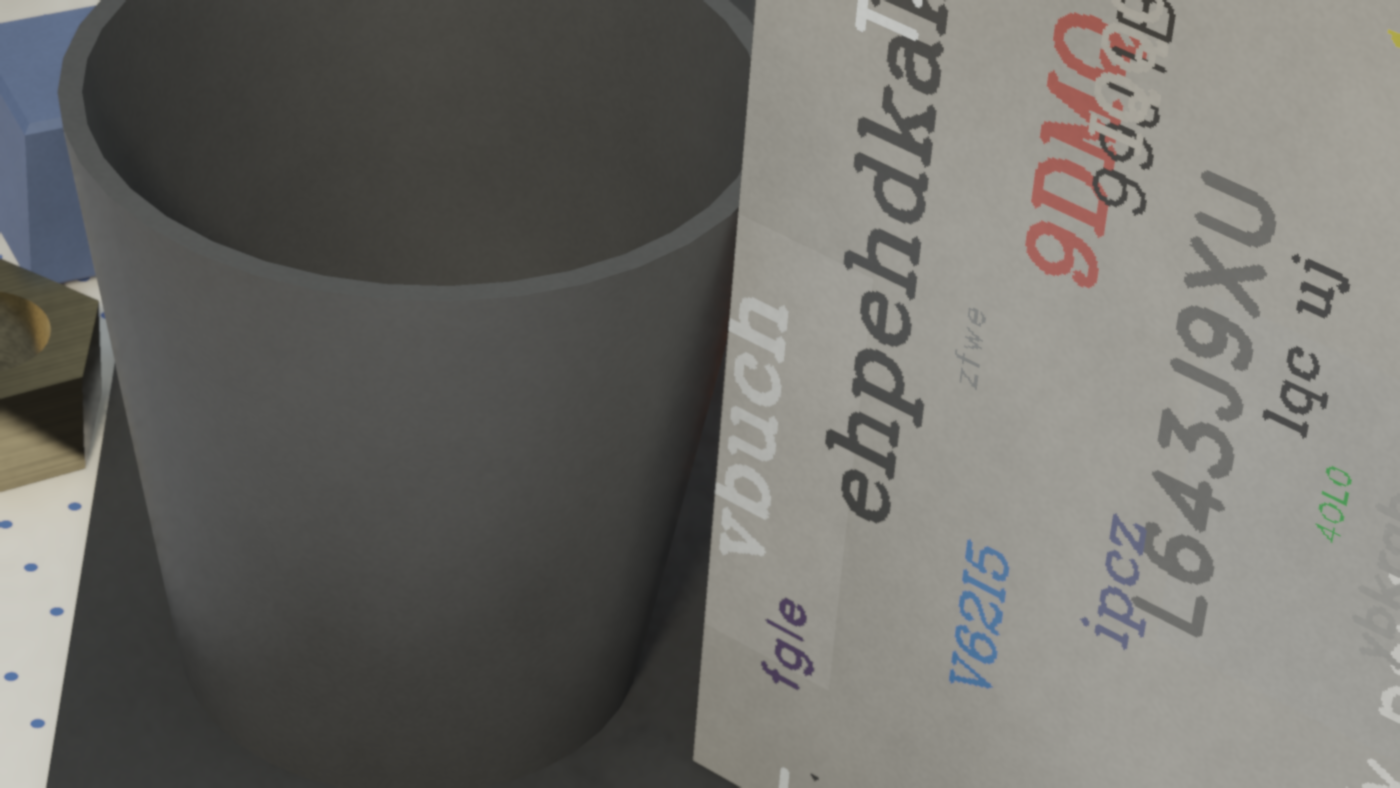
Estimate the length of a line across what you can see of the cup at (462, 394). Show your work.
True span ~ 7.4 cm
Opposite edges: (122, 394), (711, 394)
Apparent span = 711 - 122 = 589 px
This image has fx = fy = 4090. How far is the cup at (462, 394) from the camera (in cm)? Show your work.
Distance from the camera = focal length * true span / apparent span = 4090 * 7.4 / 589 = 51.4 cm
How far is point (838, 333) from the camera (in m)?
0.492
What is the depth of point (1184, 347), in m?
0.459
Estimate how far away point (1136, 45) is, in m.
0.443
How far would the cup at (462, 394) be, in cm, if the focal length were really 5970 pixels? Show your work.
Distance from the camera = focal length * true span / apparent span = 5970 * 7.4 / 589 = 75.0 cm
